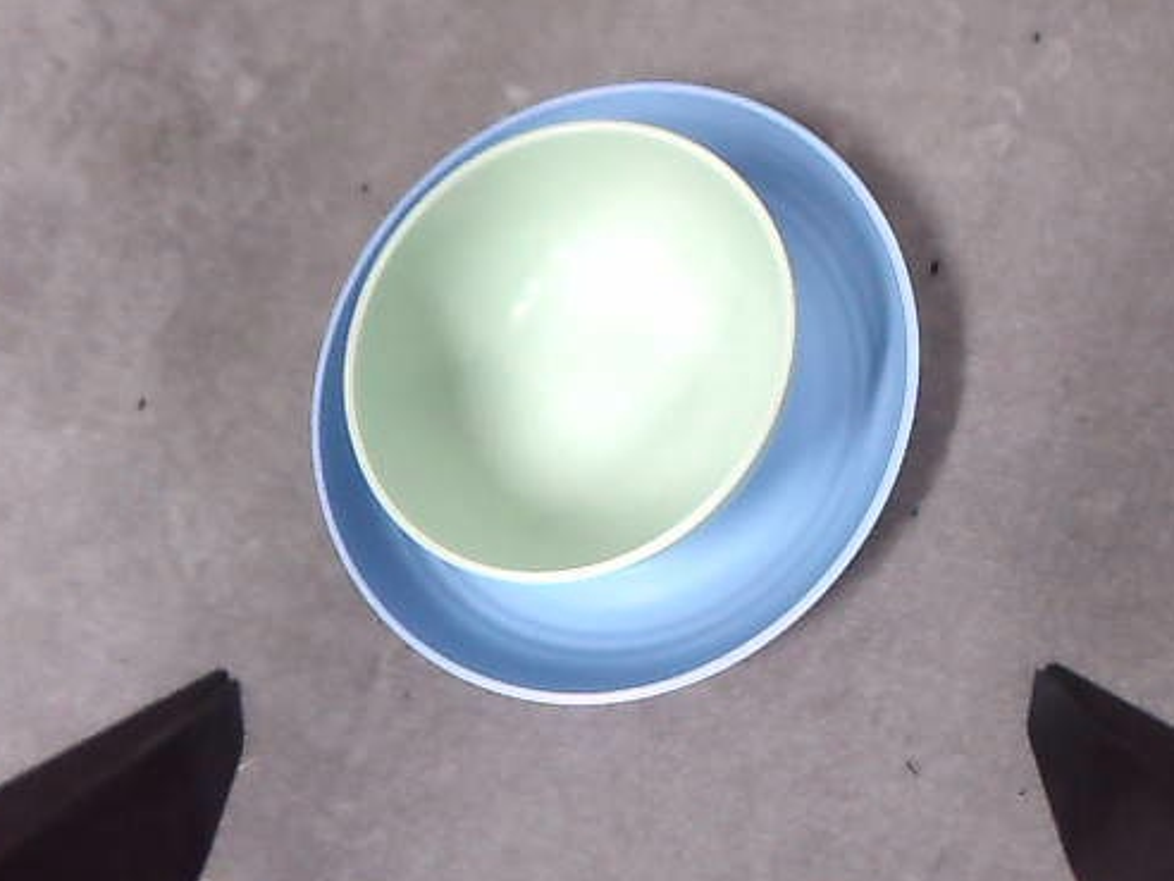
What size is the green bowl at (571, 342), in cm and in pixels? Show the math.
True size ≈ 13.7 cm
Edge pixels: (569, 122), (569, 578)
Apparent size = 578 - 122 = 456 px
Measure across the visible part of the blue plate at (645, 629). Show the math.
True size ≈ 19.9 cm
Edge pixels: (387, 621), (843, 166)
Apparent size = √((843 - 387)² + (621 - 166)²) = 644 px
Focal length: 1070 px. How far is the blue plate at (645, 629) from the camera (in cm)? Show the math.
Depth = focal length × true size / apparent size = 1070 × 19.9 / 644 = 33.1 cm
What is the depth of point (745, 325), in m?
0.328
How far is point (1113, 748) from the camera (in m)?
0.102
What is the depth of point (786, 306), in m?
0.286
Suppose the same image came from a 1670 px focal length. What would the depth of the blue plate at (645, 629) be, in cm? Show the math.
Depth = focal length × true size / apparent size = 1670 × 19.9 / 644 = 51.6 cm
